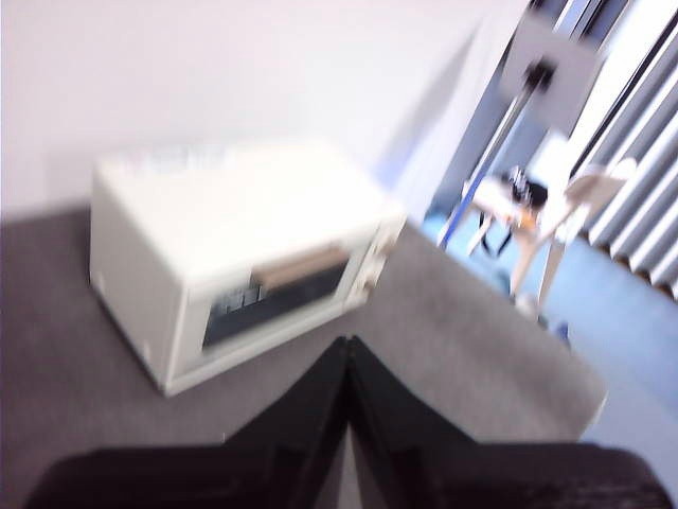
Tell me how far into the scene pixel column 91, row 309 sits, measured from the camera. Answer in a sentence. It's 25.2 inches away.
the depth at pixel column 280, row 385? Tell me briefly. Estimated at 25.5 inches.
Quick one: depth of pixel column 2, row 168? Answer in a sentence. It's about 25.8 inches away.
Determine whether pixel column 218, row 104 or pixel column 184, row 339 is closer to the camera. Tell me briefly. Pixel column 184, row 339, by the look of it.
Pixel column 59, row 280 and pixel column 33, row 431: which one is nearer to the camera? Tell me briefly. Should be pixel column 33, row 431.
